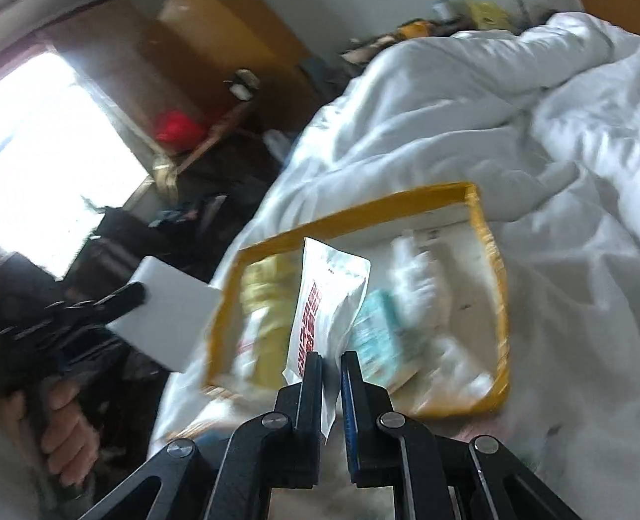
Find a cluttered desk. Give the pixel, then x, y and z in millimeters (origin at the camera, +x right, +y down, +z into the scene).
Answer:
(211, 136), at (-721, -831, 1844)

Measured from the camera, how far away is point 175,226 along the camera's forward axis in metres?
1.501

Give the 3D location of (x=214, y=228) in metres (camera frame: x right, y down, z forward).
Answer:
(-0.564, -0.174, 1.565)

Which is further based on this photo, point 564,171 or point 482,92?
point 482,92

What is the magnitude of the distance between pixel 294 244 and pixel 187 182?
2.019m

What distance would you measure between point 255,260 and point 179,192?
1.911 metres

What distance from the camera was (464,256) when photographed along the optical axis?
0.868ft

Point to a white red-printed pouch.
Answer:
(325, 295)

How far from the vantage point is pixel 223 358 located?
0.333m

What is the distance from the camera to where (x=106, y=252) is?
4.925ft

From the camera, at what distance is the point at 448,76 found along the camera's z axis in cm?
50.5

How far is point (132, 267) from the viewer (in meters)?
1.623

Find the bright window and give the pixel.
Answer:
[33, 136]

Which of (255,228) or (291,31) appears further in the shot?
(291,31)

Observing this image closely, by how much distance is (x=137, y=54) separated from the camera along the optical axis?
179.2 centimetres

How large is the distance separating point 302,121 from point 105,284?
1.747 m

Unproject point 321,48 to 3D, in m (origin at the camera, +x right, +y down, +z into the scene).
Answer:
(0.003, -1.767, 2.109)

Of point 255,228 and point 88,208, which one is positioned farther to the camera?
point 88,208

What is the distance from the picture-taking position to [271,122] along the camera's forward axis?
2.155m
